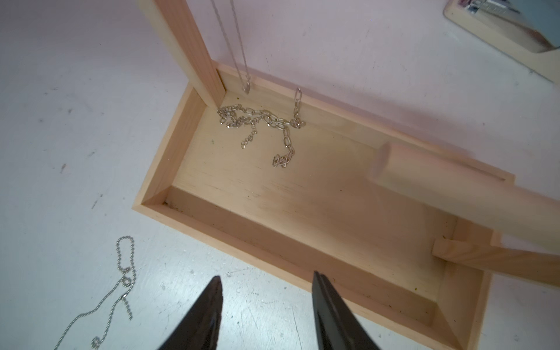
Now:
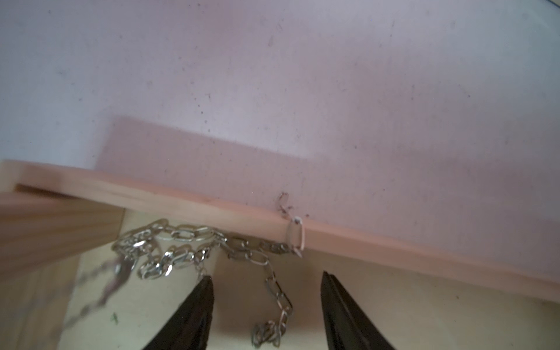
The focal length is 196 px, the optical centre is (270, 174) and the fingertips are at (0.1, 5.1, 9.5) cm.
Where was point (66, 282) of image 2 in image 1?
[196, 120]
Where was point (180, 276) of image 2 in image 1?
[243, 129]
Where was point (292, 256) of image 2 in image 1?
[297, 129]
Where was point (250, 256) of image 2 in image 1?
[277, 125]
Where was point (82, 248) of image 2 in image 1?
[205, 106]
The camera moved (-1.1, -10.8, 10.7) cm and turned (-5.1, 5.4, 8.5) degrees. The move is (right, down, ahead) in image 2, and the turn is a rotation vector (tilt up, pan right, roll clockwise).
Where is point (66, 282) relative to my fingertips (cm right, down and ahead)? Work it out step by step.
In image 1: (196, 120)
Lens distortion: small, but non-square pixels can throw off triangulation
Depth by eye ≈ 9.6 cm
Right of the camera ≈ -10.0 cm
Down from the camera ≈ 4.9 cm
Offset = (right, down, depth) - fingertips = (-10.0, 4.9, 9.6) - (0.1, 5.1, 9.5) = (-10.1, -0.2, 0.1) cm
Between the fingers? no
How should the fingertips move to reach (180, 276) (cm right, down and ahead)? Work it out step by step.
In image 1: (243, 129)
Lens distortion: small, but non-square pixels can throw off triangulation
Depth by eye ≈ 10.1 cm
Right of the camera ≈ -4.7 cm
Down from the camera ≈ 4.9 cm
Offset = (right, down, depth) - fingertips = (-4.7, 4.9, 10.1) - (0.1, 5.1, 9.5) = (-4.8, -0.2, 0.6) cm
Between the fingers? maybe
